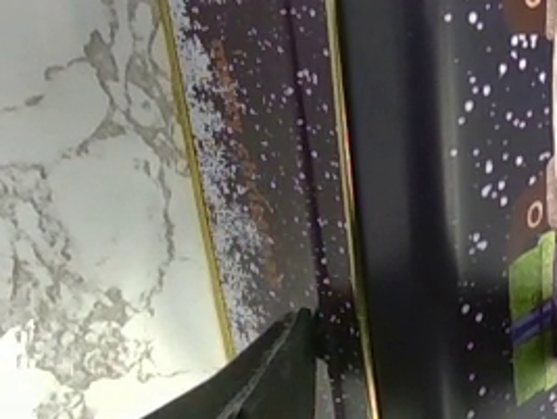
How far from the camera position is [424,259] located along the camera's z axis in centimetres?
11.9

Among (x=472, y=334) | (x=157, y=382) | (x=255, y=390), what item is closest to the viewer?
(x=255, y=390)

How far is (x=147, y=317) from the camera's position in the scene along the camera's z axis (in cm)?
17.5

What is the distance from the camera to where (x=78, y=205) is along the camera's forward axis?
0.162 metres

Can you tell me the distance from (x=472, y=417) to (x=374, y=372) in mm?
18

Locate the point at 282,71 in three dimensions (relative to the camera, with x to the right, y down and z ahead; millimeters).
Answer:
(1, -21, 128)

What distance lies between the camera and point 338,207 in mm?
127

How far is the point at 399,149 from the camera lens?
0.375 feet

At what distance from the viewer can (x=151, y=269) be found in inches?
6.83

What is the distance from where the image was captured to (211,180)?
164mm

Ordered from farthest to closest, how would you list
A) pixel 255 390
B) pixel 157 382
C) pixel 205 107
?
pixel 157 382 > pixel 205 107 > pixel 255 390

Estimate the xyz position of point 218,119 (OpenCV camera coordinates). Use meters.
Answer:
(-0.010, -0.016, 0.153)

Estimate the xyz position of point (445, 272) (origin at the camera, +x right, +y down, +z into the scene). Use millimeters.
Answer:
(25, 9, 119)

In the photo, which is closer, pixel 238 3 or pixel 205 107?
pixel 238 3

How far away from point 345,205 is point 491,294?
0.089 ft

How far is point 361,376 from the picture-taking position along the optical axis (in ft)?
0.451

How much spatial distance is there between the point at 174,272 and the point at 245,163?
1.47 inches

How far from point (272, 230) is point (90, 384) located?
53mm

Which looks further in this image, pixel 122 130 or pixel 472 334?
pixel 122 130

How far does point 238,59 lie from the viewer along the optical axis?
5.48 inches

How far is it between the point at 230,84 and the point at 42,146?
3.6 centimetres

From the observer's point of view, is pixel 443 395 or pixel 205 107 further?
pixel 205 107

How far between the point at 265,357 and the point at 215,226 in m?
0.055
